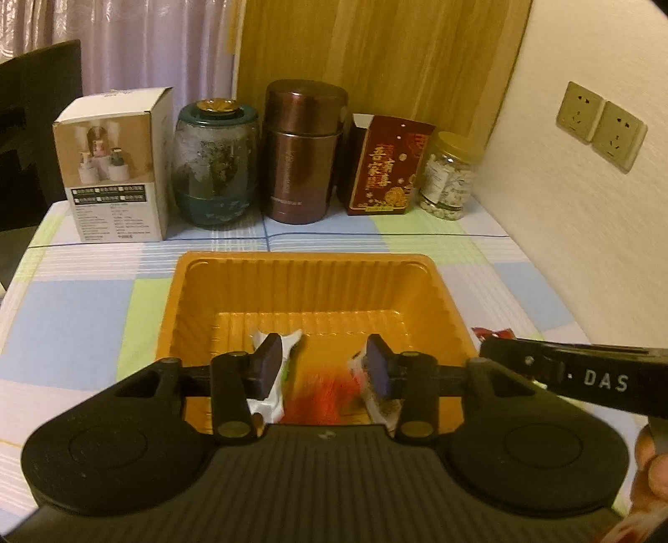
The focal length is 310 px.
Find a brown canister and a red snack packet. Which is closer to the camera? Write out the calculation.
Brown canister: at (302, 154), depth: about 39.4 cm
Red snack packet: at (320, 396), depth: about 25.3 cm
Depths: 25.3 < 39.4
Answer: red snack packet
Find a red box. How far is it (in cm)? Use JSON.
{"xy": [384, 166], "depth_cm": 44.3}
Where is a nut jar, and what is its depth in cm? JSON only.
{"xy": [446, 184], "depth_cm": 49.9}
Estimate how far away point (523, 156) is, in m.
0.493
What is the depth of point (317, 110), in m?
0.360
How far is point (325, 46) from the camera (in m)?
0.379
